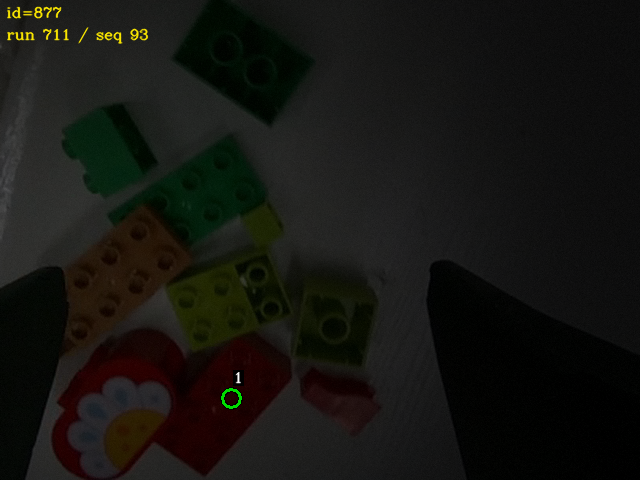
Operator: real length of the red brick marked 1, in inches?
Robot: 2.6 in
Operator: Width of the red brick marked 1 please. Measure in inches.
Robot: 1.3 in
